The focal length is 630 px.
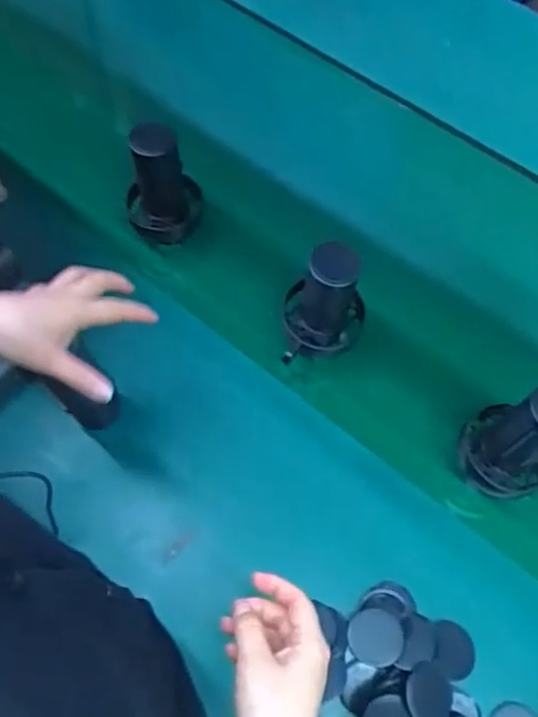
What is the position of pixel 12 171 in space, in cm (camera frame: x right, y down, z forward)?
(-35.9, -26.3, 87.9)

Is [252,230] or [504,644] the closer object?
[504,644]

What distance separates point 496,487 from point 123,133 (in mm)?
1217

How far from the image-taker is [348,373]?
2.639 feet

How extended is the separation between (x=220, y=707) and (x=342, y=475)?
0.838ft

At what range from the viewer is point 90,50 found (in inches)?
51.71

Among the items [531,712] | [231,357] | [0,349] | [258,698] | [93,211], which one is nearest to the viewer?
[258,698]

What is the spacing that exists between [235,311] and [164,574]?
0.324 metres

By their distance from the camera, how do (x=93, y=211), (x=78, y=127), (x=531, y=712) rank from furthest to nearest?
(x=78, y=127)
(x=93, y=211)
(x=531, y=712)

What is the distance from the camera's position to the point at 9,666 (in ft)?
0.814

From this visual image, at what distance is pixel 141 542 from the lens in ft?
2.180

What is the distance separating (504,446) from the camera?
0.639 m

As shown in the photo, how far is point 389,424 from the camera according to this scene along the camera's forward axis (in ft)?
2.542

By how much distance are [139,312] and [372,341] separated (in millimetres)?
356

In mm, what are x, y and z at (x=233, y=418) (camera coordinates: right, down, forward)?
(-41, 69, 732)

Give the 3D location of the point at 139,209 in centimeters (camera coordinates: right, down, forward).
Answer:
(-16.4, -19.0, 79.6)

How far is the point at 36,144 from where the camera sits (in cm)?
155.3

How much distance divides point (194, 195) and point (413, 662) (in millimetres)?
596

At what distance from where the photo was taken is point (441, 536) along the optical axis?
26.23 inches

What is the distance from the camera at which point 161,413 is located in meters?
0.731

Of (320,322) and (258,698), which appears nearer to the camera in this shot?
(258,698)

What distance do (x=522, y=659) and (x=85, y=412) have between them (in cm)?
50.9

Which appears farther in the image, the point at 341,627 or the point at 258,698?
the point at 341,627
